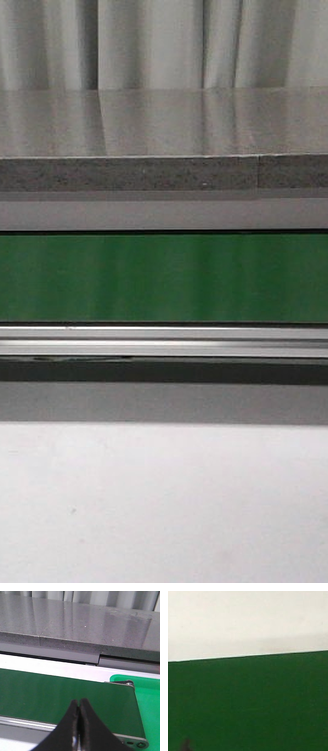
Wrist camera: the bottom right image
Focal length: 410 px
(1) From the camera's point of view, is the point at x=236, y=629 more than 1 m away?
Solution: No
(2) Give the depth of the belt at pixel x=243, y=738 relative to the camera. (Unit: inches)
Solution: Looks like 12 in.
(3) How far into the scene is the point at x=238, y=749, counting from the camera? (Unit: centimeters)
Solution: Approximately 31 cm.
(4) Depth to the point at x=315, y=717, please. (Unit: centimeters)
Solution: 33 cm or so.
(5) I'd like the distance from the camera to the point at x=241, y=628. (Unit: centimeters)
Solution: Roughly 46 cm from the viewpoint.
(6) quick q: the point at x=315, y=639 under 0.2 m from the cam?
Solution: No
